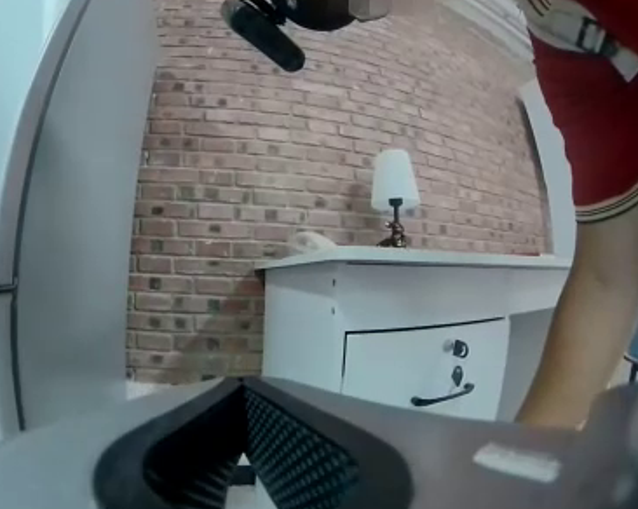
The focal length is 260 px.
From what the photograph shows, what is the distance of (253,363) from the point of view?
782 millimetres

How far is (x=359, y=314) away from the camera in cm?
31.6

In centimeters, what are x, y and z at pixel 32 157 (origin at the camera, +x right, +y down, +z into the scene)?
(-30.0, -11.2, 16.4)

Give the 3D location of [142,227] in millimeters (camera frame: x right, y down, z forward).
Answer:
(-529, -86, 674)

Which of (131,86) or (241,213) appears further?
(241,213)

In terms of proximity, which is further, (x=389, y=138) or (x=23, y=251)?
(x=389, y=138)

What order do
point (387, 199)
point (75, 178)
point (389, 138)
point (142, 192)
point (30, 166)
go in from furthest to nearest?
point (389, 138) > point (387, 199) > point (142, 192) > point (75, 178) > point (30, 166)

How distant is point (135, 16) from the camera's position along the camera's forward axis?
0.381m

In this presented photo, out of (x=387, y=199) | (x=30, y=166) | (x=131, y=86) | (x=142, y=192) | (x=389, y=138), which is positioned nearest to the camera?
(x=30, y=166)

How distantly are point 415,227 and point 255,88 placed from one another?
80.2cm

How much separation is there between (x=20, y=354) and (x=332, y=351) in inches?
14.23

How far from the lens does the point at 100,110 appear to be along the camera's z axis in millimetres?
323

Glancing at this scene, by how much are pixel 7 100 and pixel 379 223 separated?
1.021 metres

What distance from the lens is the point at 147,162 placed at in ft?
2.267

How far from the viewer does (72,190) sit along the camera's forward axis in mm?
267

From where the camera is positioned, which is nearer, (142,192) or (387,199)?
(142,192)

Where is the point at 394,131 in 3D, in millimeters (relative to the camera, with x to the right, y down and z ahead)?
(333, -500, 1078)

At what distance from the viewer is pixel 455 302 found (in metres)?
0.373

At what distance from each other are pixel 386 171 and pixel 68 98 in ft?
2.762

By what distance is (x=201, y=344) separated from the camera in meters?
0.723

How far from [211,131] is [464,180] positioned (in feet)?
3.661

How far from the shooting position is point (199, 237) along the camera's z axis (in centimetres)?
74.5

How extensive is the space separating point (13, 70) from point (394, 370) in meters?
0.568
